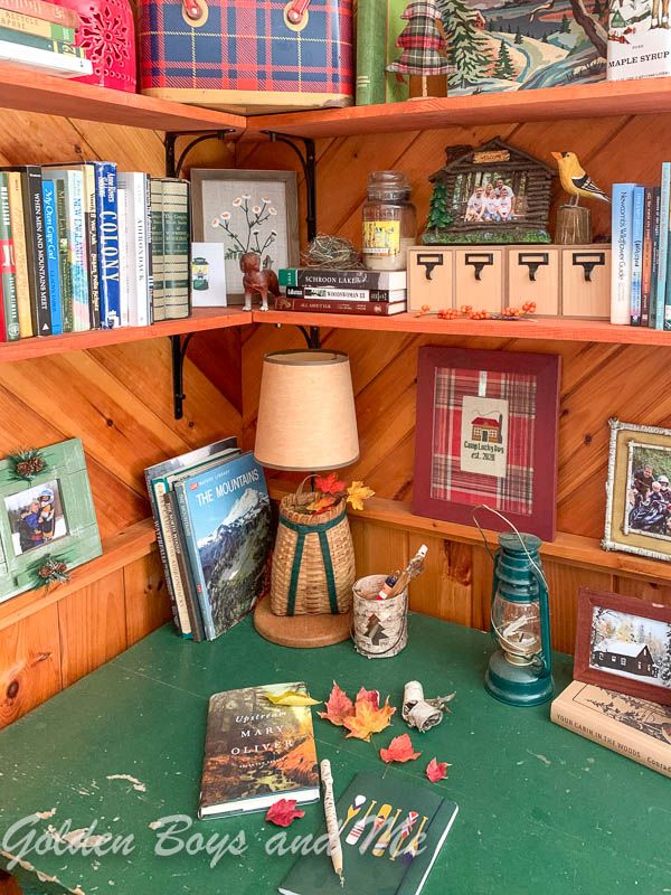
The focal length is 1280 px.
**Question:** How long would a straight line from the table lamp @ <310, 450> to the teal oil lantern @ <520, 625> be?
**Answer:** The distance of the table lamp @ <310, 450> from the teal oil lantern @ <520, 625> is about 0.42 m.

**Question:** How long would a straight line from the white pencil @ <331, 819> to the glass mason jar @ <388, 222> be?
**Answer:** The white pencil @ <331, 819> and the glass mason jar @ <388, 222> sit about 0.87 m from each other.

**Question:** Say the depth of the table lamp @ <310, 450>.
**Answer:** The depth at the table lamp @ <310, 450> is 1.99 m.

**Question:** What distance separates the glass mason jar @ <388, 222> from the camera?
**Answer:** The photo places the glass mason jar @ <388, 222> at a depth of 1.92 m.

**Question:** Please report the distance between the lens and point <464, 226>.
**Answer:** Point <464, 226> appears at a camera distance of 1.91 m.

**Question:** How far back from the lens is the mountain photo book cover @ <226, 537>?
**Answer:** The mountain photo book cover @ <226, 537> is at a depth of 2.07 m.

